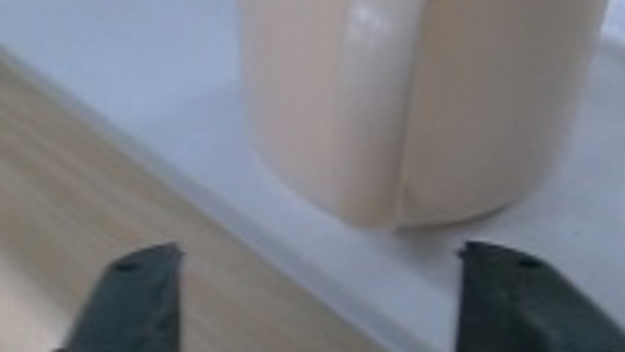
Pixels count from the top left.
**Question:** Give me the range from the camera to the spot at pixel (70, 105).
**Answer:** About 9 inches

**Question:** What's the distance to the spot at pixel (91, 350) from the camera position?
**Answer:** About 3 inches

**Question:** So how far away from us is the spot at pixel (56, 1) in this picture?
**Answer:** About 11 inches

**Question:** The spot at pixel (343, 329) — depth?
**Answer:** About 7 inches

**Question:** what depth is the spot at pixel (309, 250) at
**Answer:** About 7 inches

